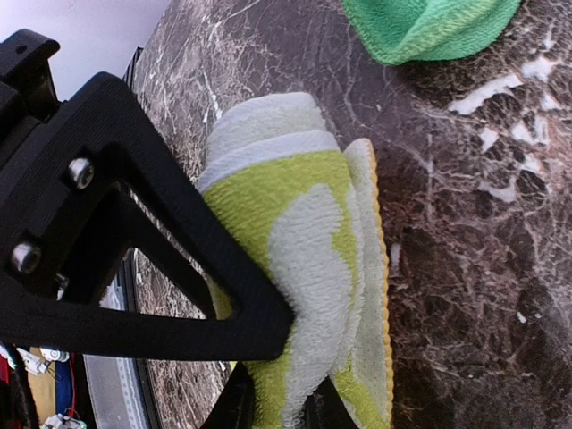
Input: Note to self: check how much farther point <249, 88> is from the camera than point <427, 388>. In centimetres, please. Digits only.
Output: 9.4
Input: Note to self: check how much farther point <247, 57> is from the camera than point <491, 23>. In centimetres, please. Digits only.
Output: 11.1
Input: How far is point <247, 57> away from point <344, 374>? In centimetres, please. Digits only.
Output: 17.9
